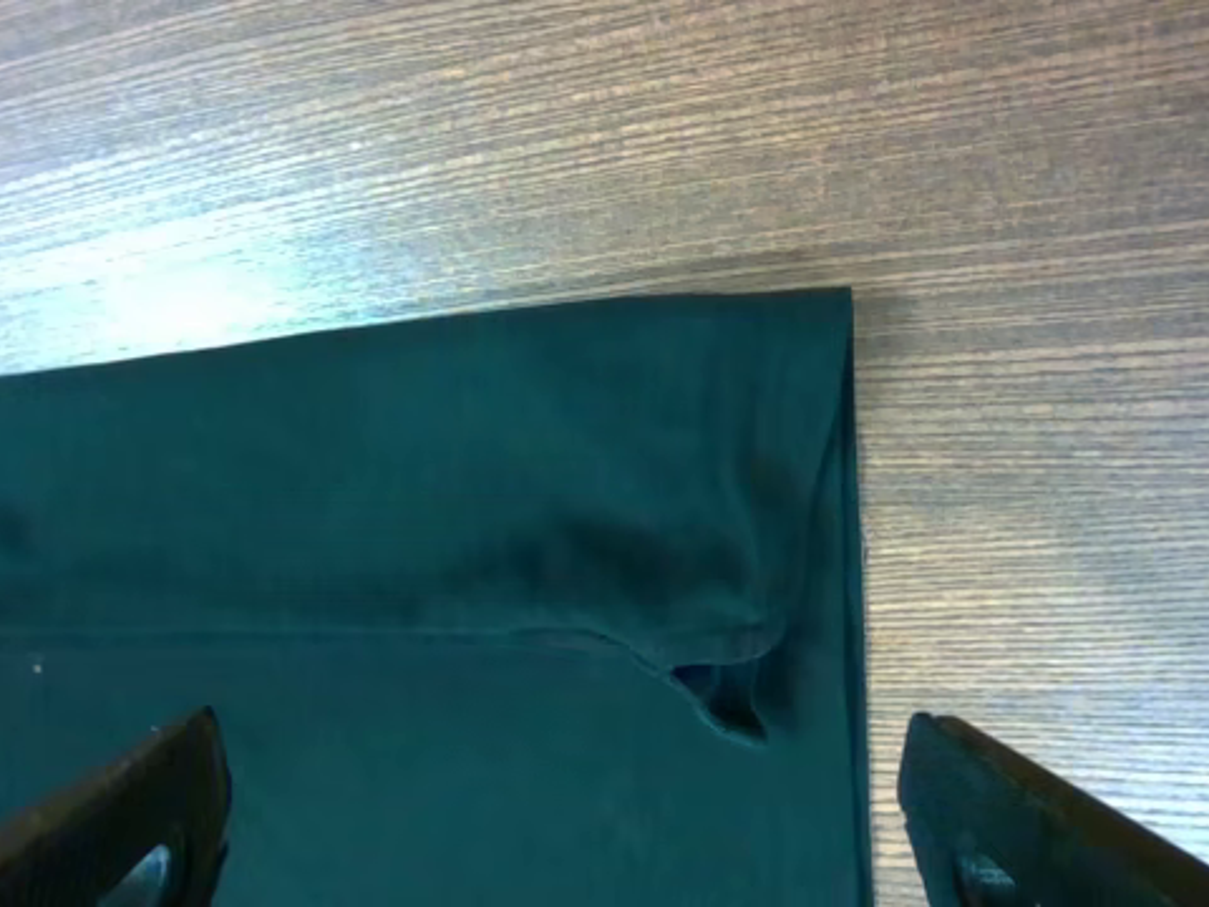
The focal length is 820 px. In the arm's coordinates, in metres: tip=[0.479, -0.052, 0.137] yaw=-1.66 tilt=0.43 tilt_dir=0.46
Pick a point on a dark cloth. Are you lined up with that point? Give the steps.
Dark cloth: at (356, 537)
Where the gripper would land: (699, 544)
Error right in the image ≈ -0.110 m
Error up in the image ≈ -0.005 m
Image right, in the arm's axes = (cos(yaw), sin(yaw)) = (cos(-1.66), sin(-1.66)) = (-0.089, -0.996)
Image up, in the arm's axes = (-sin(yaw), cos(yaw)) = (0.996, -0.089)
Move = error right · image right + error up · image up = -0.110 · (-0.089, -0.996) + (-0.005) · (0.996, -0.089) = (0.005, 0.110) m
Target = tip + move = (0.479, -0.052) + (0.005, 0.110) = (0.484, 0.058) m
Length of the move = √(0.005² + 0.110²) = 0.110 m
Lined up (within 0.02 m)? 0.110 ≥ 0.02, so no
